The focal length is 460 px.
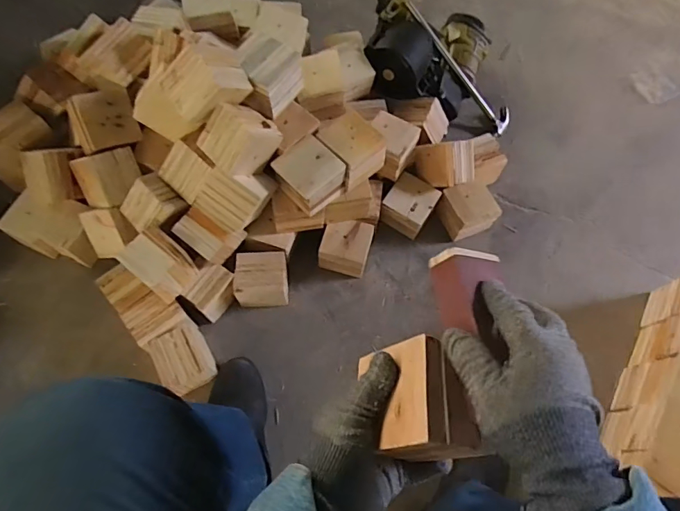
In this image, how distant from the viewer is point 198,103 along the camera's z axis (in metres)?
0.75

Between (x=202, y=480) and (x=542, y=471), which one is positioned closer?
(x=542, y=471)

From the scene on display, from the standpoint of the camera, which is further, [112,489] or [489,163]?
[489,163]

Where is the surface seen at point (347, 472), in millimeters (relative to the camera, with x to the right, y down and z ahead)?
(6, 177, 375)

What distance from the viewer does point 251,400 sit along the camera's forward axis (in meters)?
0.84

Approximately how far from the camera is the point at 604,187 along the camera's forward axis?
109.5 centimetres

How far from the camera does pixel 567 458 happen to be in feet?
0.99

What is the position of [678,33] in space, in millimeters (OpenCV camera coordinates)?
(966, -632, 1309)

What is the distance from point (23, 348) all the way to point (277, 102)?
2.407 ft

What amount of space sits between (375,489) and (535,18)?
1.40 metres

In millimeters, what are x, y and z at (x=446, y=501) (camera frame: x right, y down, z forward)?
(166, 385, 718)

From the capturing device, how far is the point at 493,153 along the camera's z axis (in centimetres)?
100.3

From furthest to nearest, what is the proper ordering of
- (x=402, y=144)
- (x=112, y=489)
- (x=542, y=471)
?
(x=402, y=144), (x=112, y=489), (x=542, y=471)

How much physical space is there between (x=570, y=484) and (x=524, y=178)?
3.010 ft

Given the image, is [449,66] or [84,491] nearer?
[84,491]

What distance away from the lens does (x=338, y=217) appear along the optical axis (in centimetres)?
92.6

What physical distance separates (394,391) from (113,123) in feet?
2.61

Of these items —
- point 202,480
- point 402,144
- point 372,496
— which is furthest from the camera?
point 402,144

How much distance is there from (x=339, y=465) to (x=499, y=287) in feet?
0.66

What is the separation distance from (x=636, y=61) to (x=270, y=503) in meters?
1.46

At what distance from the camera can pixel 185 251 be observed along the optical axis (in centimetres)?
86.1

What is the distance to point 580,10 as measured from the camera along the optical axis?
135.8 centimetres

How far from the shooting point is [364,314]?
94.8cm
